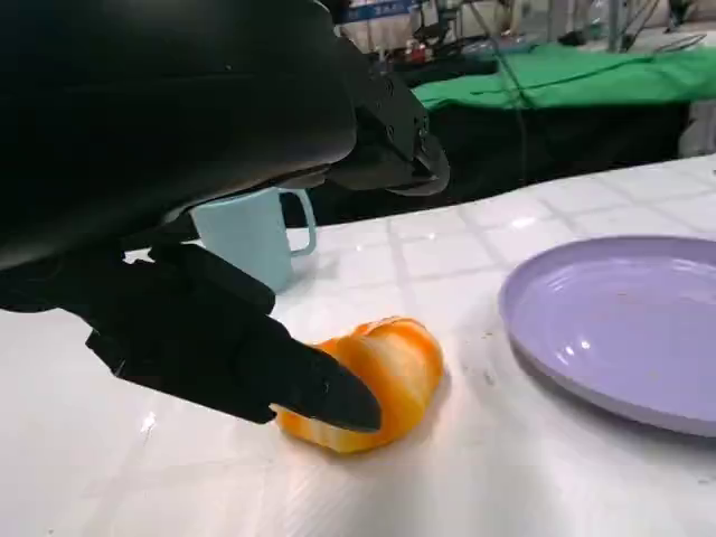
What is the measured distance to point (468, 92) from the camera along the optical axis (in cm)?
72.1

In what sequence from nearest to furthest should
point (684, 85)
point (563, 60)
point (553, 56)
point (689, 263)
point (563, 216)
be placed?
point (689, 263) < point (563, 216) < point (684, 85) < point (563, 60) < point (553, 56)

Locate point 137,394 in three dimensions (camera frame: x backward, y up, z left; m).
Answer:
(-0.306, -0.087, 0.159)

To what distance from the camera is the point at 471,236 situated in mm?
458

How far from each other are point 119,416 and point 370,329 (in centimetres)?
18.0

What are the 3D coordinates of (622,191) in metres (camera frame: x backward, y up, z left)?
(-0.502, 0.090, -0.297)

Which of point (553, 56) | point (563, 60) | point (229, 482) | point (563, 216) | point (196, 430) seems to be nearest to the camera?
point (229, 482)

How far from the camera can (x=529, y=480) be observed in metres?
0.203

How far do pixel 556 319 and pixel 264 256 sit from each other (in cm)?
24.1

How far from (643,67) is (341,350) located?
0.749 meters

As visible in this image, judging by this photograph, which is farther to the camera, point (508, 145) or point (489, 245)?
point (508, 145)

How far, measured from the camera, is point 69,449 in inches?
10.55

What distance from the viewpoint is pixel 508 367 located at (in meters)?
0.273

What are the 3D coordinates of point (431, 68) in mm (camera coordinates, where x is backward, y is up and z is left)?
(-1001, 461, -153)

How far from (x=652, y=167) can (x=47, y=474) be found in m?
0.677

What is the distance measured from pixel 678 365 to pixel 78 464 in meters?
0.352

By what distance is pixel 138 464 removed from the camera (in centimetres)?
24.8

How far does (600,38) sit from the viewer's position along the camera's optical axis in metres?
1.377

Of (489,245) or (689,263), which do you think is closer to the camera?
(689,263)

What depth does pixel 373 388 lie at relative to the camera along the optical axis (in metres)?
0.217

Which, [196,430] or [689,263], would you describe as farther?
[689,263]

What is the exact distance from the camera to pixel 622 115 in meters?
0.709

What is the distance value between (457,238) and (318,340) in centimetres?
20.0
